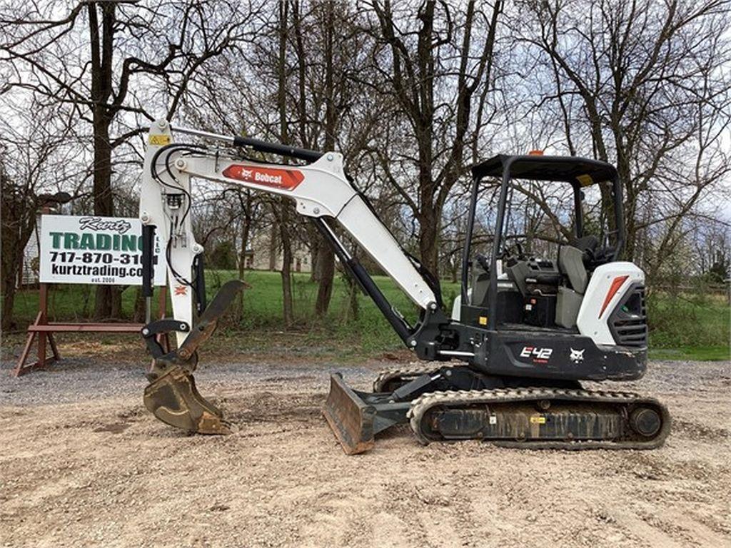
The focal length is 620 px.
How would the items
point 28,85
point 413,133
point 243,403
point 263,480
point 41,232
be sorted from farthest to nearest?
point 413,133 > point 28,85 > point 41,232 > point 243,403 > point 263,480

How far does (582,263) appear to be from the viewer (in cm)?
580

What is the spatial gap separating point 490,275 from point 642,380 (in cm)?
502

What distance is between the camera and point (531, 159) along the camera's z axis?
562 cm

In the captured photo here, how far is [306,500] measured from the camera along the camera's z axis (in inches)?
164

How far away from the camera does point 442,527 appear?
382cm

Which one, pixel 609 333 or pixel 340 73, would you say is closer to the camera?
pixel 609 333

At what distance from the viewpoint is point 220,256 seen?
539 inches

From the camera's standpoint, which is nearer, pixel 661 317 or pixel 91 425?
pixel 91 425

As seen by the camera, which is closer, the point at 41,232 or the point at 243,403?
the point at 243,403

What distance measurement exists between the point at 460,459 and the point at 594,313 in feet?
5.91

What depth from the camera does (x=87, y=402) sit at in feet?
23.1

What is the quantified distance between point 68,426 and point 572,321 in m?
4.88

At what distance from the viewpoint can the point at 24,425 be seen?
5980 mm

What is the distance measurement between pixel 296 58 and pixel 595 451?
10.0 meters

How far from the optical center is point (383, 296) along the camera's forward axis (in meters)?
6.12

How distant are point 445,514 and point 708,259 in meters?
13.7

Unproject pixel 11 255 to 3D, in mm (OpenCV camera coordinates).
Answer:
(-6793, -363, 11828)

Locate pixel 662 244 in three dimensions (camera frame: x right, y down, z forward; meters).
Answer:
(6.92, -0.69, 14.38)

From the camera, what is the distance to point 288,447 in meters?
5.33

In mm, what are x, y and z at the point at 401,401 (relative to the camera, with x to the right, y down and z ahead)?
(347, 1227, 5930)

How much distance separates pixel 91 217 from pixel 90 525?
6860 millimetres

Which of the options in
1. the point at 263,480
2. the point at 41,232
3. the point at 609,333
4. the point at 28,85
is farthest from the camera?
the point at 28,85
